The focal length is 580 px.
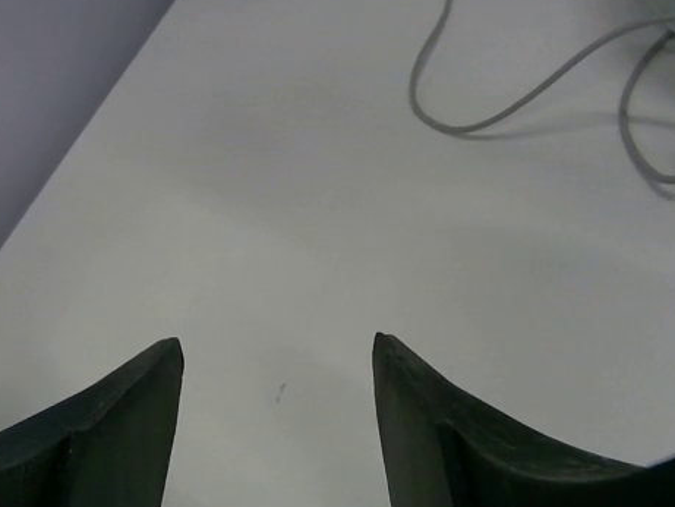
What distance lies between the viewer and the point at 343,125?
1.399 ft

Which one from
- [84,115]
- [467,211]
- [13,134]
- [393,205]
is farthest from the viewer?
[84,115]

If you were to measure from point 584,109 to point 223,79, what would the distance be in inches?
12.81

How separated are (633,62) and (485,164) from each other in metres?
0.095

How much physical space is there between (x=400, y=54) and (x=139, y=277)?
266 millimetres

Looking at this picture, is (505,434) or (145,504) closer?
(505,434)

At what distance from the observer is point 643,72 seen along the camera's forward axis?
12.94 inches

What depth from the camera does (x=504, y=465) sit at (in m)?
0.068

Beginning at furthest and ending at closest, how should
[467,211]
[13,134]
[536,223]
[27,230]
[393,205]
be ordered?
[13,134] → [27,230] → [393,205] → [467,211] → [536,223]

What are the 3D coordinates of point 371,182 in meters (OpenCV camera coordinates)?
(0.022, -0.047, 0.388)

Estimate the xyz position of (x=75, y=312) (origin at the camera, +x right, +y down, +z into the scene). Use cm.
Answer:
(-22.7, 5.1, 48.5)

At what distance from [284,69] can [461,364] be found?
30.8cm

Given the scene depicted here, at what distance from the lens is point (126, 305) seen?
456mm

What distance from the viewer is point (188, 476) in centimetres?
34.9

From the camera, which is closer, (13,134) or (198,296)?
(198,296)

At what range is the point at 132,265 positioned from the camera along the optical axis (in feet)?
1.557

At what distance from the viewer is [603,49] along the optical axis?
0.348 m

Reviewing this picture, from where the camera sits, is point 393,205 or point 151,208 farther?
point 151,208

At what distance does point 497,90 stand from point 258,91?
213mm

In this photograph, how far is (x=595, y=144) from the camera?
32.3 cm

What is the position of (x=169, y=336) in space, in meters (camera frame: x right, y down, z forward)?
(-0.124, 0.061, 0.415)

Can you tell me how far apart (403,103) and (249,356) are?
202mm

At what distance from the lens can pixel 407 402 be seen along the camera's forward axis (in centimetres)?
10.8
